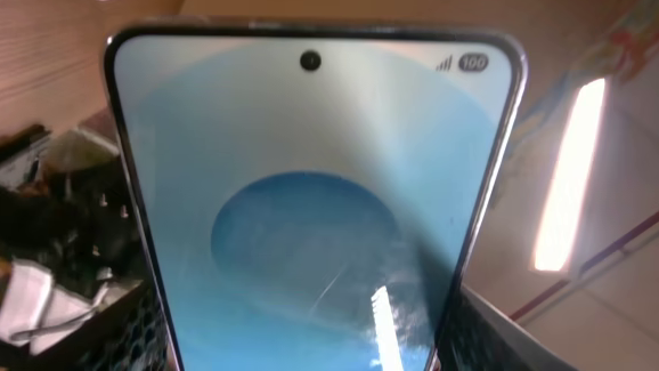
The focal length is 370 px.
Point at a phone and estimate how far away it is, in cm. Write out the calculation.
Pixel: (311, 136)
Edges: (132, 196), (487, 196)
Apparent size = 487 − 132 = 355 px
Physical size ≈ 7.0 cm
Distance = focal length × physical size ÷ apparent size = 370 × 7.0 ÷ 355 = 7.3 cm
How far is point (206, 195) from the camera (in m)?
0.073
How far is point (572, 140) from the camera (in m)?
1.755
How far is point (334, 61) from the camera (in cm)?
6.1
